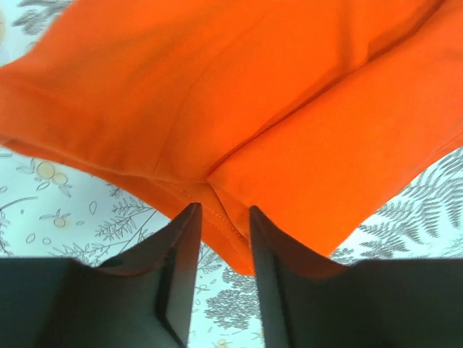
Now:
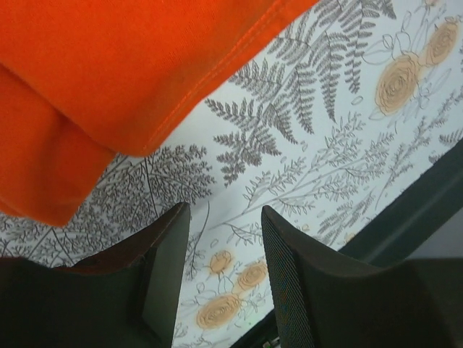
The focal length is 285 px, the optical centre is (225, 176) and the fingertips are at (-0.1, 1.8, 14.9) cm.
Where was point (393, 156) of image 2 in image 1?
out of view
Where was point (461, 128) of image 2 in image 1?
out of view
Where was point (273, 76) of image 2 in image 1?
[405, 208]
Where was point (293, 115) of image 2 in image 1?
[420, 228]
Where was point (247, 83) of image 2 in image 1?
[385, 213]
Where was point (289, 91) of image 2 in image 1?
[417, 215]
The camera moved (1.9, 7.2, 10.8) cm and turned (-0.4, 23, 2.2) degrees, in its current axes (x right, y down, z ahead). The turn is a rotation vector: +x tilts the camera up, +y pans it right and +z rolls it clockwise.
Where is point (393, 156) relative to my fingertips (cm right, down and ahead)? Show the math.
Match in image 1: out of view, so can't triangulate
Depth by eye ≈ 23.1 cm
Right of the camera = (x - centre x) × depth / focal length = (393 - 225) × 23.1 / 285 = 13.6 cm
Down from the camera = (y - centre y) × depth / focal length = (156 - 176) × 23.1 / 285 = -1.6 cm
From the fingertips = (right, down, depth) - fingertips = (13.6, -1.6, 23.1) - (-0.1, 1.8, 14.9) = (13.7, -3.4, 8.2) cm
Between the fingers? no
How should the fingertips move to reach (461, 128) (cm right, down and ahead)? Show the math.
Match in image 1: out of view, so can't triangulate
Depth by eye ≈ 25.6 cm
Right of the camera ≈ 21.6 cm
Down from the camera ≈ -4.4 cm
From the fingertips = (right, down, depth) - fingertips = (21.6, -4.4, 25.6) - (-0.1, 1.8, 14.9) = (21.7, -6.2, 10.7) cm
Between the fingers? no
